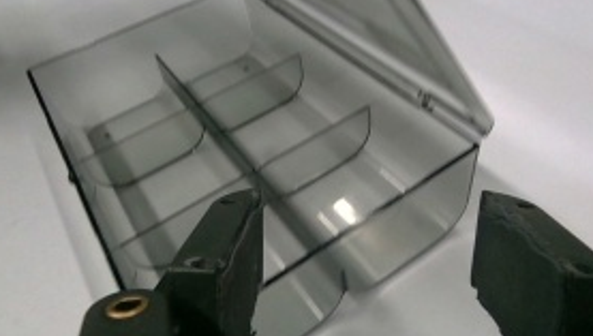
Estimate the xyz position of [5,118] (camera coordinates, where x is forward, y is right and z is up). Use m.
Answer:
(0.298, -0.179, 0.030)

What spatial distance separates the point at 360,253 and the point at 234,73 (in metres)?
0.173

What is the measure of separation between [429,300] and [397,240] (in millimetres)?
28

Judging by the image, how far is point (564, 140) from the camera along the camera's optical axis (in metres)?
0.209

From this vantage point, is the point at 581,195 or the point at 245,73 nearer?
the point at 581,195

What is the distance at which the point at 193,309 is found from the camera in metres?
0.066

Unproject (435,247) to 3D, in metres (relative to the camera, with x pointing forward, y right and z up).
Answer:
(0.181, 0.056, -0.032)

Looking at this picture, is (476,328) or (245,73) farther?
(245,73)

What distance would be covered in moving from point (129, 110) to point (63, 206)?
0.232ft

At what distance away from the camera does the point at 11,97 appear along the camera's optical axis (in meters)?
0.316

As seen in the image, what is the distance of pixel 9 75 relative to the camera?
0.336 metres

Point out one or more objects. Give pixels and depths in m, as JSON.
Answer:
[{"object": "box", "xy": [245, 157], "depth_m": 0.230}]

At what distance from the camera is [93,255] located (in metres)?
0.209

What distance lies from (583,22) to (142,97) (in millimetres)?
265

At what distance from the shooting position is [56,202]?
238 mm

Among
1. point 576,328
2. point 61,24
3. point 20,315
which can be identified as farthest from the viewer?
point 61,24

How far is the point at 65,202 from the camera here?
0.237 m

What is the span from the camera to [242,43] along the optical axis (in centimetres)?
29.4
